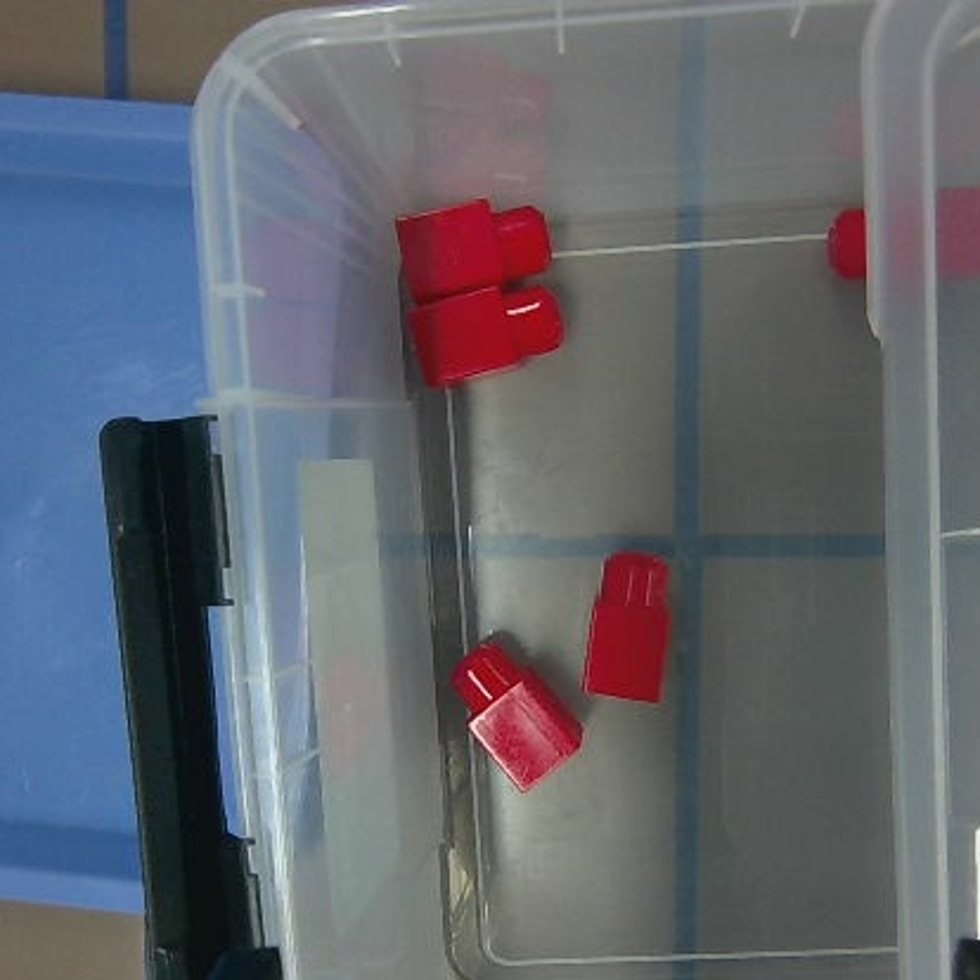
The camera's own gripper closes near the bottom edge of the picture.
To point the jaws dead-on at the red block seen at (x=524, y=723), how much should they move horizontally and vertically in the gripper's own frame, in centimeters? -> 1.6 left, 3.4 down
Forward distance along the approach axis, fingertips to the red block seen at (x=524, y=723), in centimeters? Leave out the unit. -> 27.6
